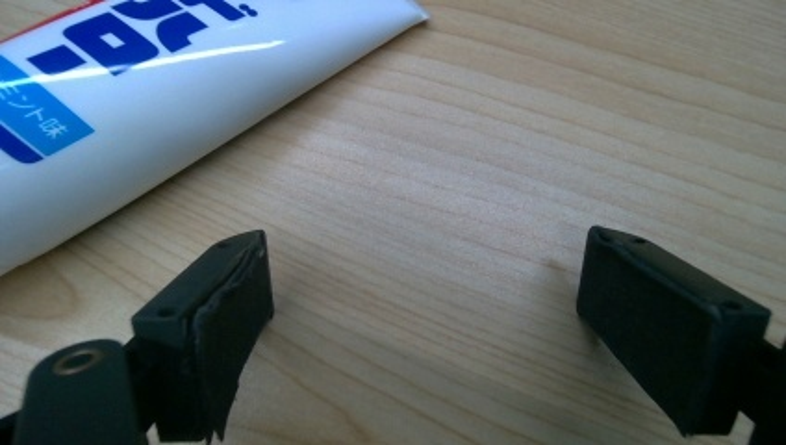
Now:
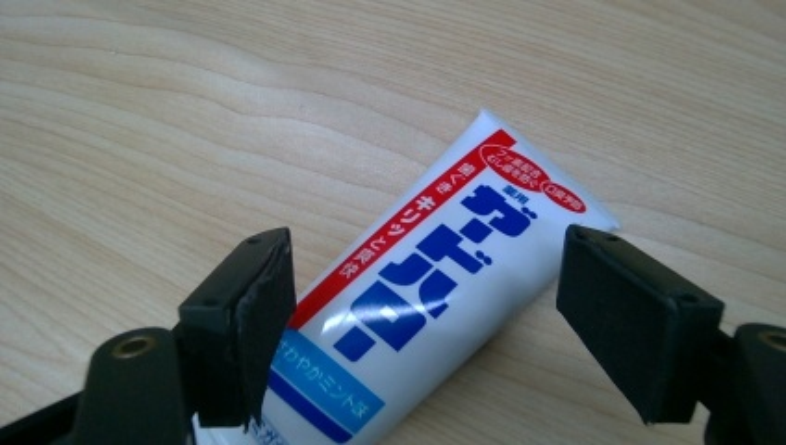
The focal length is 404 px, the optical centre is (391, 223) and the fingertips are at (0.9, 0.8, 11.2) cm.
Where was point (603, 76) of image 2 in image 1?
out of view
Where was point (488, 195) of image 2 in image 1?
out of view
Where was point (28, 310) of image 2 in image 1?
out of view
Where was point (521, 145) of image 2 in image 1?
out of view
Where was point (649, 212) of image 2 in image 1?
[467, 13]
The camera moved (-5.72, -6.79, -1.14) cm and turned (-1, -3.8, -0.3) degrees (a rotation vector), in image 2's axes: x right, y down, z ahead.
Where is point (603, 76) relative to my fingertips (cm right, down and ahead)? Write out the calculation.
Same point in image 1: out of view, so can't triangulate
Estimated depth ≈ 16.0 cm
Right of the camera = (x − centre x) × depth ÷ focal length = (603 − 391) × 16.0 ÷ 404 = 8.4 cm
Down from the camera = (y − centre y) × depth ÷ focal length = (76 − 223) × 16.0 ÷ 404 = -5.8 cm
Offset = (right, down, depth) − fingertips = (8.4, -5.8, 16.0) − (0.9, 0.8, 11.2) = (7.5, -6.6, 4.8) cm
Would closing now pinch that exact spot? no
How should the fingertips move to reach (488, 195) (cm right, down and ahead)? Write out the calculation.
Same point in image 1: out of view, so can't triangulate
Estimated depth ≈ 12.2 cm
Right of the camera = (x − centre x) × depth ÷ focal length = (488 − 391) × 12.2 ÷ 404 = 2.9 cm
Down from the camera = (y − centre y) × depth ÷ focal length = (195 − 223) × 12.2 ÷ 404 = -0.8 cm
Offset = (right, down, depth) − fingertips = (2.9, -0.8, 12.2) − (0.9, 0.8, 11.2) = (2.0, -1.6, 1.0) cm
Would closing now pinch that exact spot? maybe
